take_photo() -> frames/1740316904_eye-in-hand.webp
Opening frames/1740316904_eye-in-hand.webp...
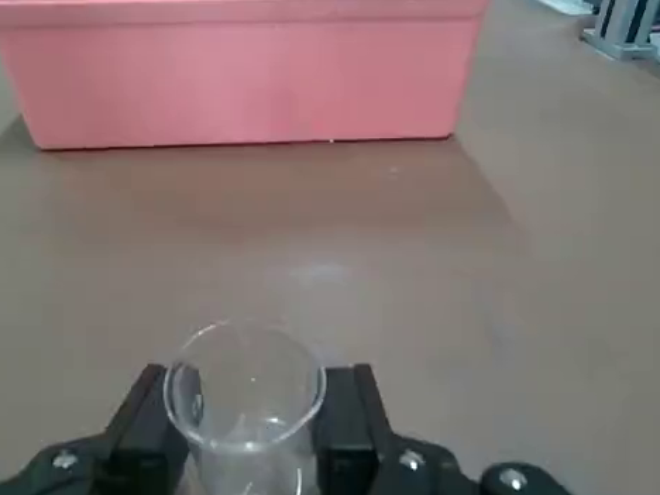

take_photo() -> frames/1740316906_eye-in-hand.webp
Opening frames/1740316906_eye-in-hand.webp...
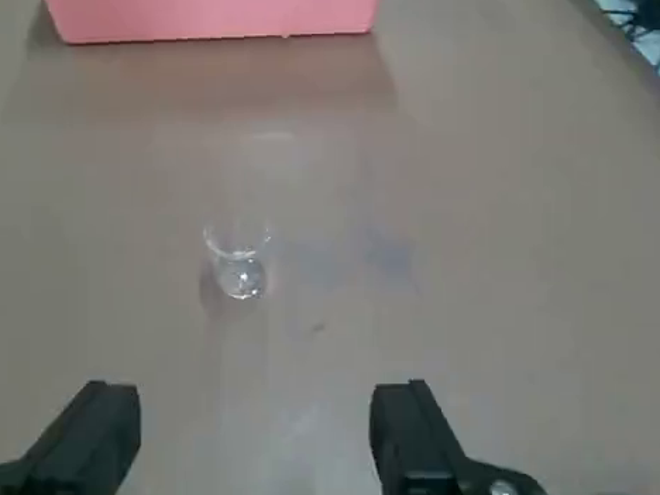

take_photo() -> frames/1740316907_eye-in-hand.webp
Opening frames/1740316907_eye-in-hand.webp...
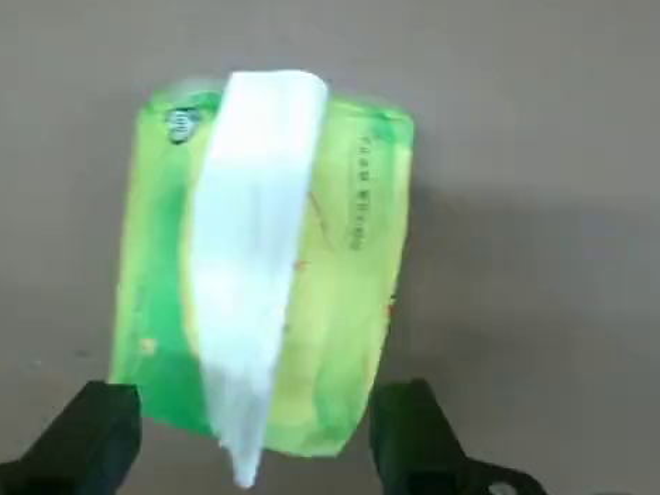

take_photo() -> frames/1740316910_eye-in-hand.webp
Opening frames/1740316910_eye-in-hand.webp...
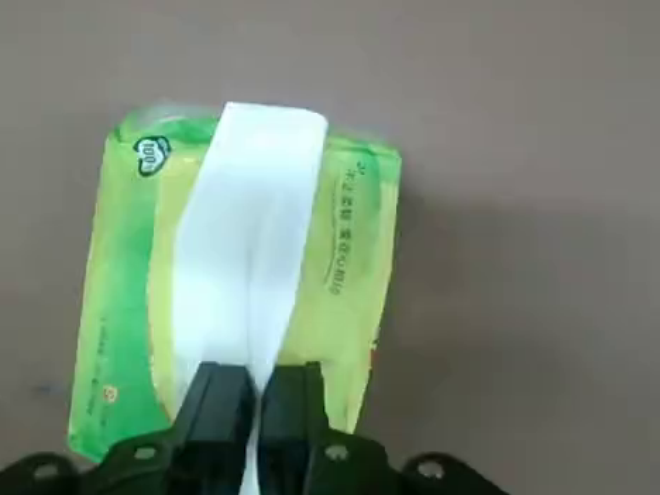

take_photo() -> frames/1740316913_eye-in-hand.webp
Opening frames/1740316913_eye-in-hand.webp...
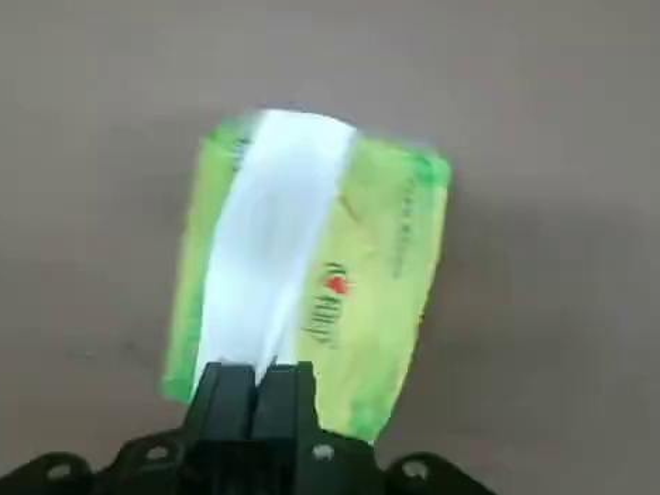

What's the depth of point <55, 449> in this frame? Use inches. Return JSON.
{"estimate_in": 12.1}
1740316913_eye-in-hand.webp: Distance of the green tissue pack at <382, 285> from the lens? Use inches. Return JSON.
{"estimate_in": 8.8}
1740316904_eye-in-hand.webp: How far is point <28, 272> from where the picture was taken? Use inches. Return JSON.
{"estimate_in": 10.3}
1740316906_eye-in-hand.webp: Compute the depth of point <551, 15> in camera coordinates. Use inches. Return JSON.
{"estimate_in": 23.1}
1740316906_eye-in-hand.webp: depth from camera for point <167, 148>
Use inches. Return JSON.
{"estimate_in": 16.5}
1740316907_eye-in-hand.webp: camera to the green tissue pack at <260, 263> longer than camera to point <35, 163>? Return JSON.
{"estimate": false}
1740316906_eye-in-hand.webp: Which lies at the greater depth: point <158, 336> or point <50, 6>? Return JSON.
{"estimate": "point <50, 6>"}
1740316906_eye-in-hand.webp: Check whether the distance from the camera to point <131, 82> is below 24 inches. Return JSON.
{"estimate": true}
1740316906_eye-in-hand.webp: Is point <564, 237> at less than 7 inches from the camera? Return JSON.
{"estimate": false}
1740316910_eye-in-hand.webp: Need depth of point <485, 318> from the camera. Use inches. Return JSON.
{"estimate_in": 9.5}
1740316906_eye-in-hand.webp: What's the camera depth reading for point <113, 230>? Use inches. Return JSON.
{"estimate_in": 14.5}
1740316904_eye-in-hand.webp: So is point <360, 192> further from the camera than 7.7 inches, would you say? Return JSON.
{"estimate": true}
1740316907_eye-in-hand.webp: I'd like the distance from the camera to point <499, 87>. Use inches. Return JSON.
{"estimate_in": 9.5}
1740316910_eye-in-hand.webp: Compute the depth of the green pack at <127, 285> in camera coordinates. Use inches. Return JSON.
{"estimate_in": 7.1}
